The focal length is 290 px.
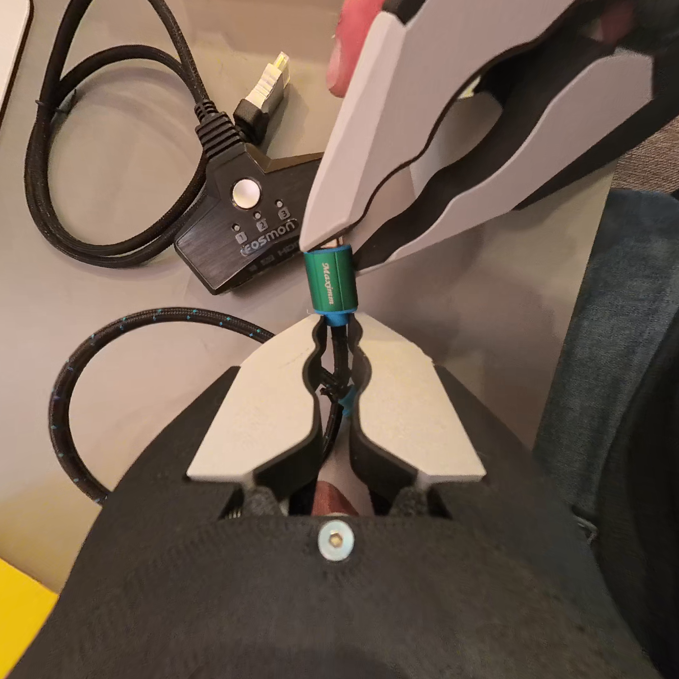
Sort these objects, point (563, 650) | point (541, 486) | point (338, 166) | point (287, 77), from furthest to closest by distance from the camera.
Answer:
point (287, 77) → point (338, 166) → point (541, 486) → point (563, 650)

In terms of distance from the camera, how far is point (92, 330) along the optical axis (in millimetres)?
193

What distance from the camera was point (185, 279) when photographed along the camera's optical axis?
0.185 meters

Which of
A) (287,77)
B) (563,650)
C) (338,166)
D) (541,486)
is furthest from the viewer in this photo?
(287,77)

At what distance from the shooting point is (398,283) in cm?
16.4

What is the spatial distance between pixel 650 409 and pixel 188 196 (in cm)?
28.4

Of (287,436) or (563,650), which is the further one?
(287,436)

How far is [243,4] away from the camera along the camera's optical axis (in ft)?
0.628

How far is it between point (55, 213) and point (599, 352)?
367 millimetres

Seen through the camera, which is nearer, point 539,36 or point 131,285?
point 539,36

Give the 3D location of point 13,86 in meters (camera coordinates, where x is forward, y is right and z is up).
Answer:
(0.219, -0.248, 0.193)

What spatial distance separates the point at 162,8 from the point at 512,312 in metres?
0.244

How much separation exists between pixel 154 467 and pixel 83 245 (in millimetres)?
197

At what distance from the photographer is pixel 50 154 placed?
20.9cm

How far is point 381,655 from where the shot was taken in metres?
0.038

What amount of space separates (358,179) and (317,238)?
25 millimetres

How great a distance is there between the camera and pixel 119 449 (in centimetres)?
18.3

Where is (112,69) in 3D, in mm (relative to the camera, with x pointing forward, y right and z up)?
(205, -162, 193)

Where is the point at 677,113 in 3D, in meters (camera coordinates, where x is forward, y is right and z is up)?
(0.085, 0.099, 0.066)

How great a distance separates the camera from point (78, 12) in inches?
6.95

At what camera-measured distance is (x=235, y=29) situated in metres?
0.191

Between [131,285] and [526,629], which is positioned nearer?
[526,629]

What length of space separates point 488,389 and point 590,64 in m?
0.125
